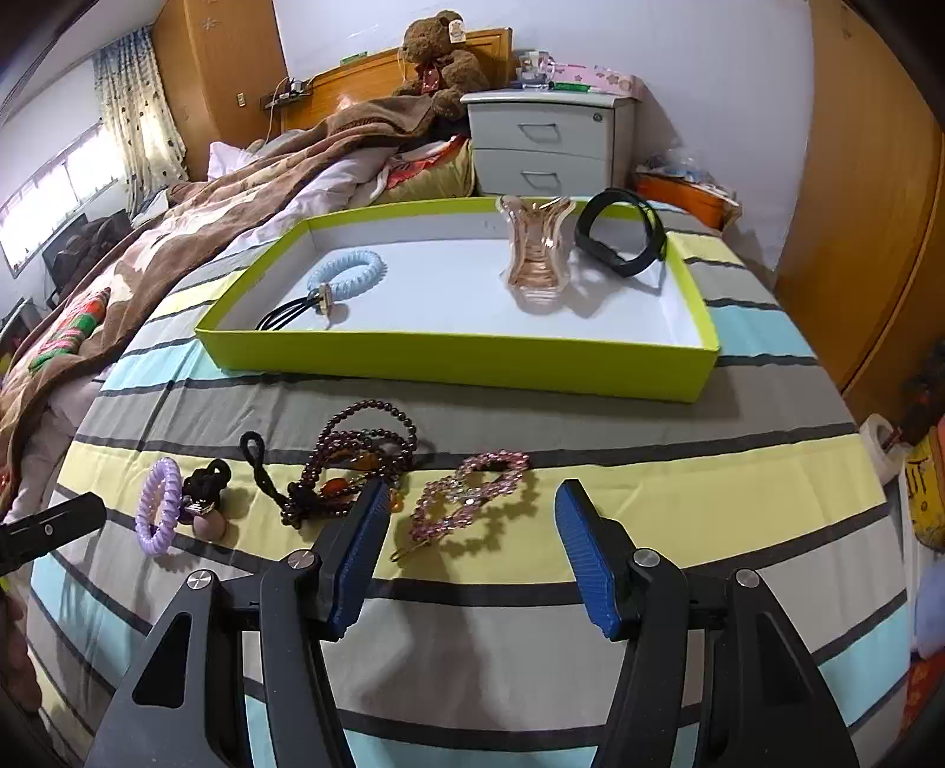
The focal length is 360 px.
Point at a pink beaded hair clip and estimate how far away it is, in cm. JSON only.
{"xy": [450, 489], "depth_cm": 13.3}
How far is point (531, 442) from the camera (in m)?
0.143
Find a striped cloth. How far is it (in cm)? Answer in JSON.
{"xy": [473, 657], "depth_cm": 9.4}
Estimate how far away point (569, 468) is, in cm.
13.4
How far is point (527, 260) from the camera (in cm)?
17.8
